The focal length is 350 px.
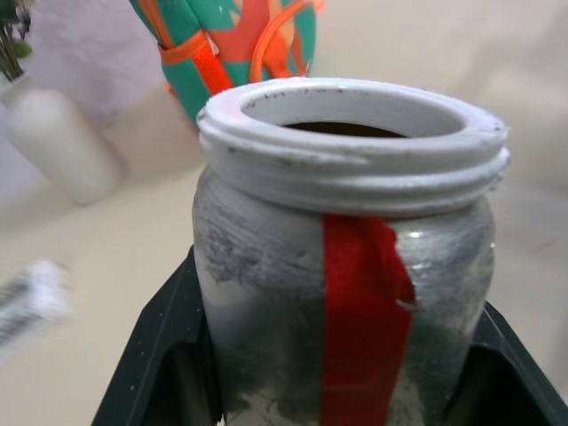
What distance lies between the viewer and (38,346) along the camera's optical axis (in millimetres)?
286

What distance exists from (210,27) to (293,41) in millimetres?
82

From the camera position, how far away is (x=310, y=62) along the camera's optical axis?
1.198 ft

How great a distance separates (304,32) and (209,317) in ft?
1.13

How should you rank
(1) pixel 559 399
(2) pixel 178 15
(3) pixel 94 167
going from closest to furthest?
(1) pixel 559 399
(2) pixel 178 15
(3) pixel 94 167

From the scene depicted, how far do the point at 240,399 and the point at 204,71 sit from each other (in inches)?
11.27

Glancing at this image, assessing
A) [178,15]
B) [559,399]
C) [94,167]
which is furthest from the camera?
[94,167]

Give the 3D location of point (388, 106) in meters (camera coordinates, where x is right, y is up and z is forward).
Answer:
(0.020, 0.020, 0.064)

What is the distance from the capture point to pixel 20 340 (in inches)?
11.75

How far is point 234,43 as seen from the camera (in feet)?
0.99

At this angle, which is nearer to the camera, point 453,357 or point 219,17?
point 453,357

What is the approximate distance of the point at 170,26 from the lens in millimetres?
274

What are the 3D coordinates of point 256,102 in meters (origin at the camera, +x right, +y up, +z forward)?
(-0.004, 0.019, 0.061)

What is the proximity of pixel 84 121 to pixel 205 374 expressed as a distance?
38.4 centimetres

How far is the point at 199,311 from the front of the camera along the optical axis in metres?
0.06

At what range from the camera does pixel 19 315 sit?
0.32 metres

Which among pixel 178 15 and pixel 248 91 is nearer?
pixel 248 91

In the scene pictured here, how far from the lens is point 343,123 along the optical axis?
2.67 inches

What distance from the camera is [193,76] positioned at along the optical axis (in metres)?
0.30

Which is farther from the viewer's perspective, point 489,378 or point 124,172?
point 124,172

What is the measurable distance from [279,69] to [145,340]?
0.31 meters

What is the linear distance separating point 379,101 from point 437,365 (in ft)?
0.15

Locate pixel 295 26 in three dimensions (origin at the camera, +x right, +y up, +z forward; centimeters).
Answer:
(1.4, 17.8, 33.0)
